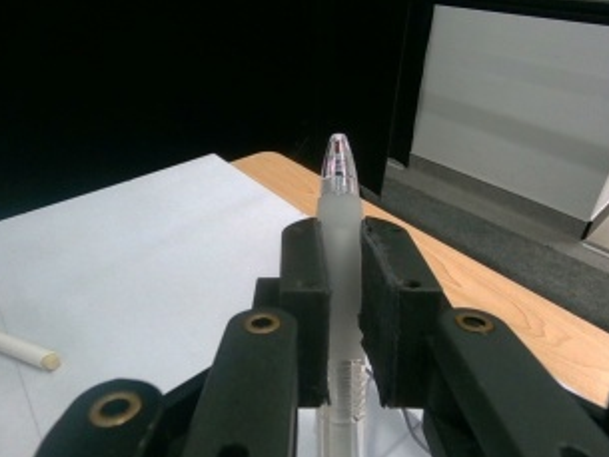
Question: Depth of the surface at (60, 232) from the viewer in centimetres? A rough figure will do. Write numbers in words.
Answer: forty-six centimetres

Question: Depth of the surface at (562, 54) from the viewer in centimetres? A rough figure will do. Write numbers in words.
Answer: one hundred thirty-three centimetres

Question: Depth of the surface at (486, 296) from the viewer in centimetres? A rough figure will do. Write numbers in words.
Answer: forty-one centimetres

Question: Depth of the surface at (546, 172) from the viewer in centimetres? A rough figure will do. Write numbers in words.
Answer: one hundred fifty-one centimetres

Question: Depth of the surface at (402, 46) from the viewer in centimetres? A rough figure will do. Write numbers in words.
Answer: one hundred nineteen centimetres

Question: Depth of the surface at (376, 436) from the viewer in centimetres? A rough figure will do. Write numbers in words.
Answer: twenty-seven centimetres

